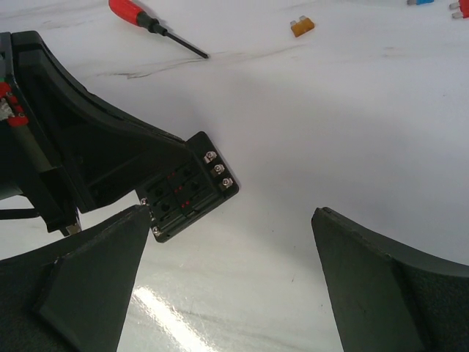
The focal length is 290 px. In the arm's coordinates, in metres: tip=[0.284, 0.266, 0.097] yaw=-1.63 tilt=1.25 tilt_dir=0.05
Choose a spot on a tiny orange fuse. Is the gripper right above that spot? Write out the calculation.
Tiny orange fuse: pixel (302, 27)
Where the gripper would land: (263, 236)
Gap right in the image: about 0.046 m
Gap up in the image: about 0.190 m
Image right, in the arm's axes = (cos(yaw), sin(yaw)) = (cos(-1.63), sin(-1.63)) = (-0.059, -0.998)
Image up, in the arm's axes = (-sin(yaw), cos(yaw)) = (0.998, -0.059)
Move = gap right * image right + gap up * image up = 0.046 * (-0.059, -0.998) + 0.190 * (0.998, -0.059) = (0.187, -0.057) m
Target = tip + move = (0.284, 0.266) + (0.187, -0.057) = (0.471, 0.209) m
Distance to move = sqrt(0.187^2 + (-0.057)^2) = 0.195 m
Lined up (within 0.02 m)? 0.195 >= 0.02, so no
